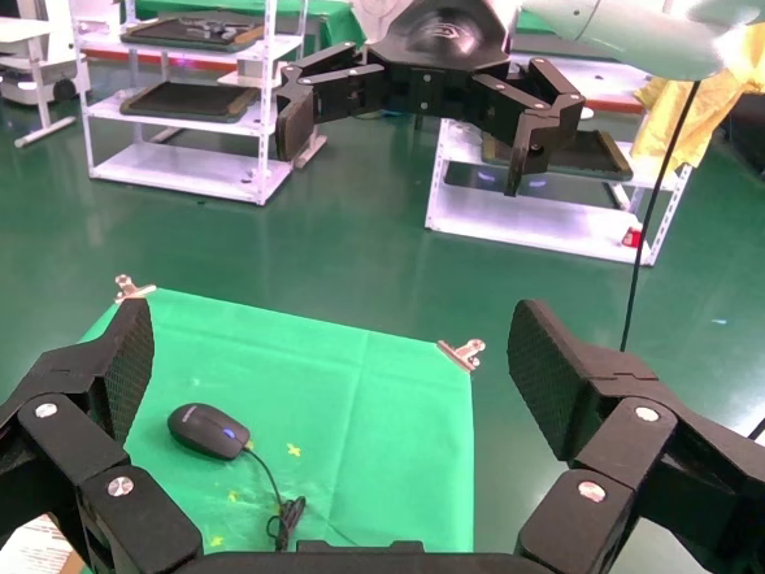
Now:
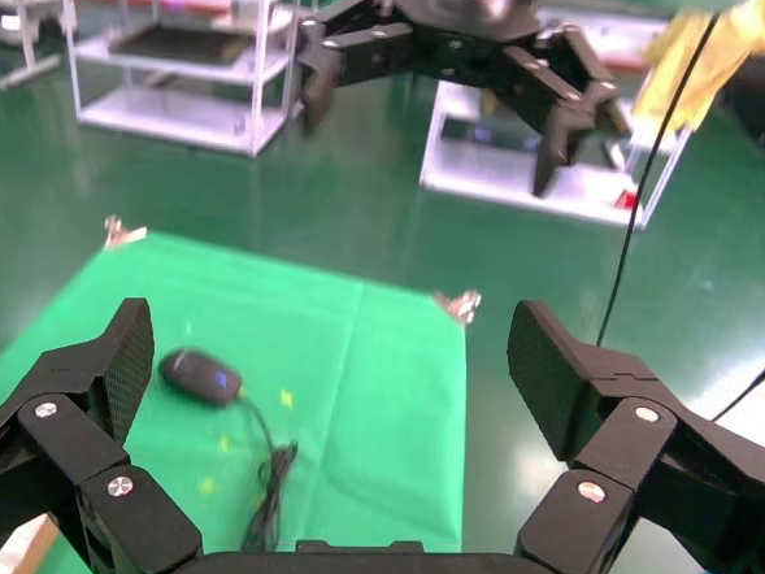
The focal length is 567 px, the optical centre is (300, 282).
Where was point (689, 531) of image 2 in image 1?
on the gripper
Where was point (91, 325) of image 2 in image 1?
hidden
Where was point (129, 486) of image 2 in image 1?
on the gripper
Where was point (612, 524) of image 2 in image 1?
on the gripper
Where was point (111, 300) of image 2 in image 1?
hidden
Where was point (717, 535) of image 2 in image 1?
on the gripper
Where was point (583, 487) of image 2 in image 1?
on the gripper
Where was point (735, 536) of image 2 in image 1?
on the gripper
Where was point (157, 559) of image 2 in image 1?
on the gripper
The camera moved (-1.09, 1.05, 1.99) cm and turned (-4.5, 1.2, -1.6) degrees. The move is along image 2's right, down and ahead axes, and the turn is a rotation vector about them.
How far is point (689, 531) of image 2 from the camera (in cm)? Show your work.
Same point in image 1: it moves with the camera, so can't triangulate
Estimated depth ≈ 10.1 cm
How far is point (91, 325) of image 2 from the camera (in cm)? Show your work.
Same point in image 1: hidden, so can't triangulate
Estimated depth ≈ 77.6 cm
